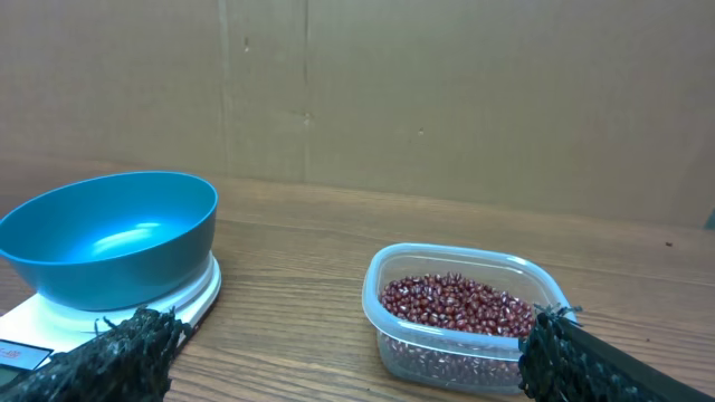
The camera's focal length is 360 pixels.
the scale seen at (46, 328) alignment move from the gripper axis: 254 millimeters to the left, 148 millimeters down.
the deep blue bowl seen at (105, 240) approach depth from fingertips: 248 millimeters.
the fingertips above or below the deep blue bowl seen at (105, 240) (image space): Below.
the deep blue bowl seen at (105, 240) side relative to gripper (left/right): Left.
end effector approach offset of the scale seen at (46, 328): 150 millimeters.
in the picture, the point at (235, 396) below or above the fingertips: Below.
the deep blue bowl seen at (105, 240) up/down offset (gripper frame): 123 millimeters down.
